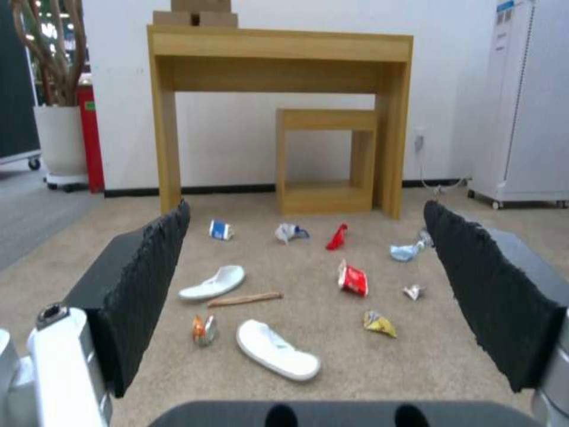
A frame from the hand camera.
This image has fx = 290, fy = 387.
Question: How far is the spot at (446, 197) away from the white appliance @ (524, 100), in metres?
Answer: 0.635

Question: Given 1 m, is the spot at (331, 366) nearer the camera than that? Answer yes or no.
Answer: yes

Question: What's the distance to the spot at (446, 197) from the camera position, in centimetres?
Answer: 209.9

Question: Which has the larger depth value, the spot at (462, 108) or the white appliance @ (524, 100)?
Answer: spot at (462, 108)

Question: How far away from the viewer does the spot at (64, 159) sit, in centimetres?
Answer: 209.0

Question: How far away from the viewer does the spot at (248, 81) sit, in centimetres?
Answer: 175.6

